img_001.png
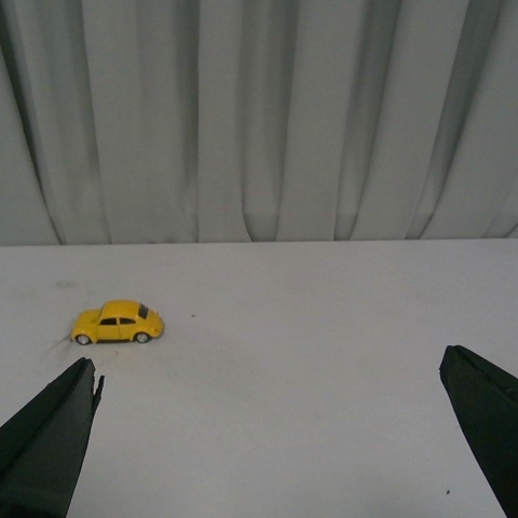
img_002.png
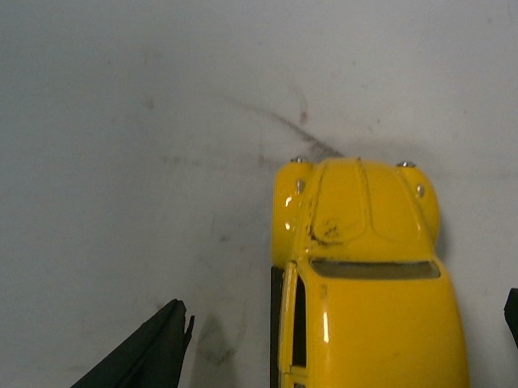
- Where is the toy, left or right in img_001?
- Left.
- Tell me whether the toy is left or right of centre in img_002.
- Right.
